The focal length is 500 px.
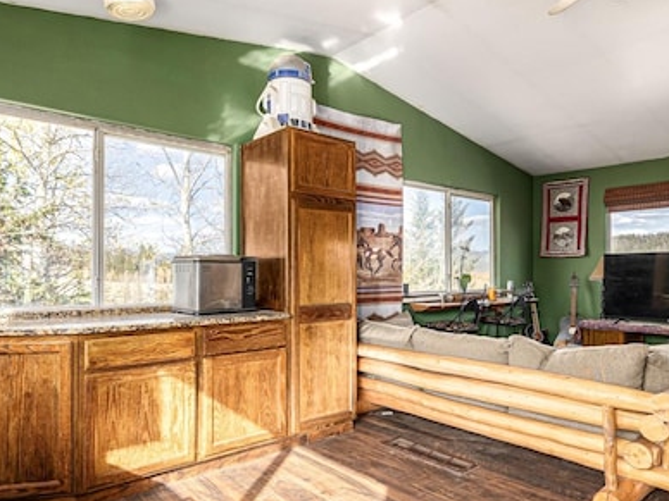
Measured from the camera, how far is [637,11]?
3.54 m

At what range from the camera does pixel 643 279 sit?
571 cm

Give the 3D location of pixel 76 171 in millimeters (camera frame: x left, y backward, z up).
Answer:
(1638, -3149, 496)

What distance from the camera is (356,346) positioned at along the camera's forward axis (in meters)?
3.83

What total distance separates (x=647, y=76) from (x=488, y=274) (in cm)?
271

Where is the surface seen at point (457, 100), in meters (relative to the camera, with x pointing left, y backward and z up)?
(-1.22, -5.14, 1.48)

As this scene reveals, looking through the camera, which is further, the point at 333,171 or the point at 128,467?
the point at 333,171

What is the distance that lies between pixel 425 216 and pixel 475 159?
43.6 inches

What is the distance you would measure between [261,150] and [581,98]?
3.10m

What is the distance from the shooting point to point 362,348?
3941mm

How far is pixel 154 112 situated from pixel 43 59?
0.69 meters

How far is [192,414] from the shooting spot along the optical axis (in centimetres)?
284

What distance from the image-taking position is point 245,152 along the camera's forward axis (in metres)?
3.80

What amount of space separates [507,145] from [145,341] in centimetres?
488

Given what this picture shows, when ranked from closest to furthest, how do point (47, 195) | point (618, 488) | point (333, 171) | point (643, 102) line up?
point (618, 488) < point (47, 195) < point (333, 171) < point (643, 102)

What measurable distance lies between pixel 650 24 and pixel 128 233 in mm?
3875

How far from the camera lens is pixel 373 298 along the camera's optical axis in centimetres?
468

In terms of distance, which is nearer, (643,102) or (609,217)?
(643,102)

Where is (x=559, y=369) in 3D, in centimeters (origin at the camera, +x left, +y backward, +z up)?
(-127, -286, -68)

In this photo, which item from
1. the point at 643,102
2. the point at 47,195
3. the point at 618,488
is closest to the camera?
the point at 618,488

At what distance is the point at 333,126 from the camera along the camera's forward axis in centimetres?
449

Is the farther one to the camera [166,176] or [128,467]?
[166,176]

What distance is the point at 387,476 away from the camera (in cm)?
289
